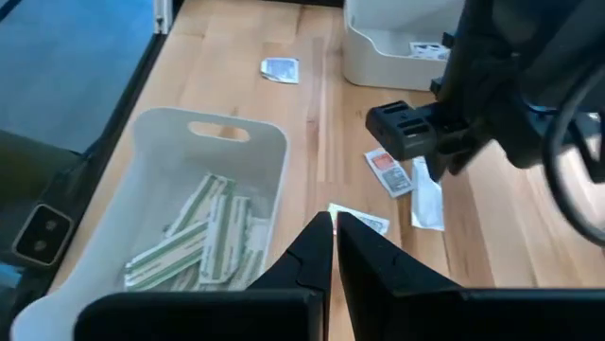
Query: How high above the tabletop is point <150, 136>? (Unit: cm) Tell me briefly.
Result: Its height is 5.9 cm.
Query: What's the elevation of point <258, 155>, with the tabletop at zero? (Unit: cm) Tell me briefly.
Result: Its height is 4.4 cm.
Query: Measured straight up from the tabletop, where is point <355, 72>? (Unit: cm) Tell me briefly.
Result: It's 2.1 cm up.
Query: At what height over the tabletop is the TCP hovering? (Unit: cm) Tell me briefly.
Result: I'd estimate 19.0 cm.
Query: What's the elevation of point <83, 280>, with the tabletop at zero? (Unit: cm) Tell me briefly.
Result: It's 4.1 cm up.
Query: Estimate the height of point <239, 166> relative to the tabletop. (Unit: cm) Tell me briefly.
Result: It's 2.4 cm up.
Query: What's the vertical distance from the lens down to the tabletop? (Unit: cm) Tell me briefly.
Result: It's 29.3 cm up.
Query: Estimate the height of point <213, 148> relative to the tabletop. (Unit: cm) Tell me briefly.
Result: Its height is 4.5 cm.
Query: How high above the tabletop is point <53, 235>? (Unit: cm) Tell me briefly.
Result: Its height is 2.5 cm.
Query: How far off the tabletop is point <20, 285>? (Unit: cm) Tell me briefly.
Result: It's 0.0 cm up.
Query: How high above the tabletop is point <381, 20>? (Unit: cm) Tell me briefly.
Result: Its height is 2.1 cm.
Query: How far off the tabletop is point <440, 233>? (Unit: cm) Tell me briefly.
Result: Its height is 0.0 cm.
